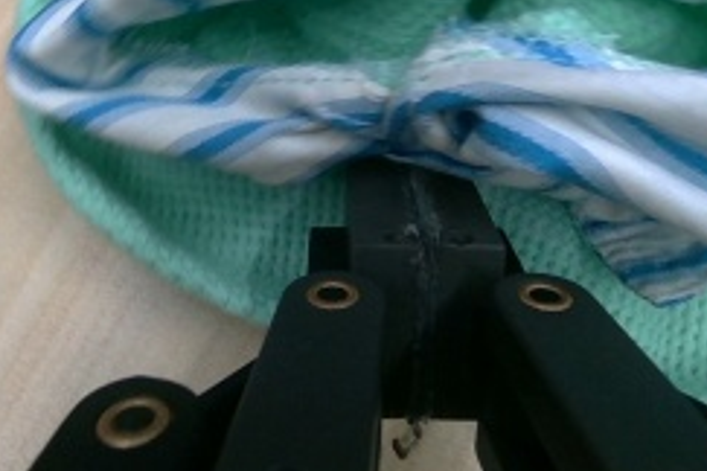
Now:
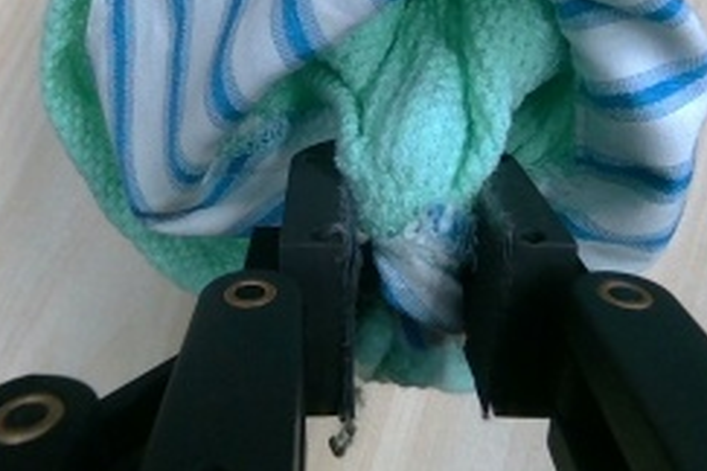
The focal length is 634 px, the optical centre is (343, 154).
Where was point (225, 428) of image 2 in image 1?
on the gripper
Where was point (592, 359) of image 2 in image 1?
on the gripper
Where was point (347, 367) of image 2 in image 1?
on the gripper
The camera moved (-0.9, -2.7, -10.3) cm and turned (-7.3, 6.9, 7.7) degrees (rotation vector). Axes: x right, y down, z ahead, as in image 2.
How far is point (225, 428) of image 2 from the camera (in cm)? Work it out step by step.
Same point in image 1: it moves with the camera, so can't triangulate
Depth by eye ≈ 5.3 cm
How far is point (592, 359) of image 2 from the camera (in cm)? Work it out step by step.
Same point in image 1: it moves with the camera, so can't triangulate
Depth by eye ≈ 6.7 cm
